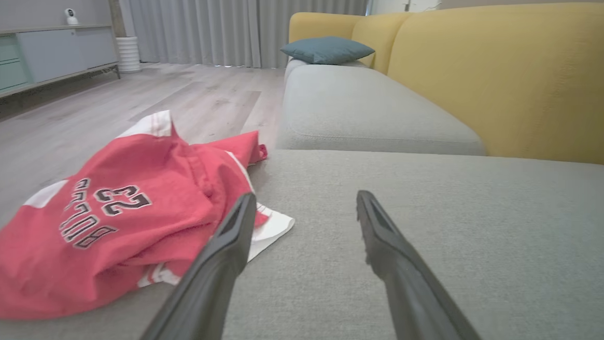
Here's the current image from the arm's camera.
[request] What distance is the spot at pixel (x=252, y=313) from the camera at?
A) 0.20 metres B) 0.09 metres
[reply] A)
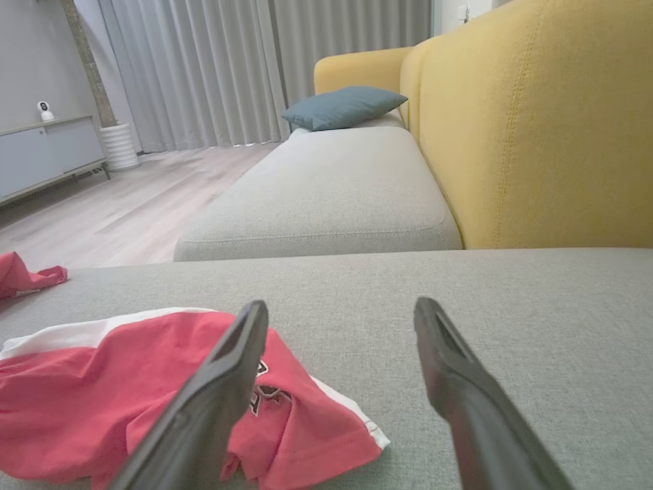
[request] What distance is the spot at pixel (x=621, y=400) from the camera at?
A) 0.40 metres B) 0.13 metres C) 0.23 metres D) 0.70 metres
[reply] C)
